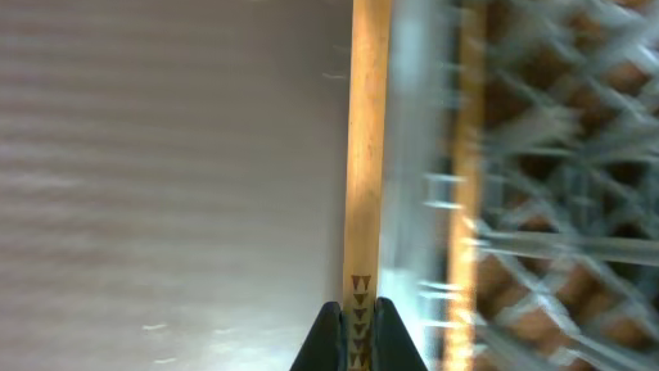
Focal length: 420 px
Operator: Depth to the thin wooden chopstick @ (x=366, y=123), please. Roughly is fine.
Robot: 9 cm.
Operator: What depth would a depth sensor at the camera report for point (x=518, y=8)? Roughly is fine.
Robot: 25 cm.
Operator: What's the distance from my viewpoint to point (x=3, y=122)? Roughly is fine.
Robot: 27 cm.
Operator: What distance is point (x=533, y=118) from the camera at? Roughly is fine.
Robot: 24 cm.
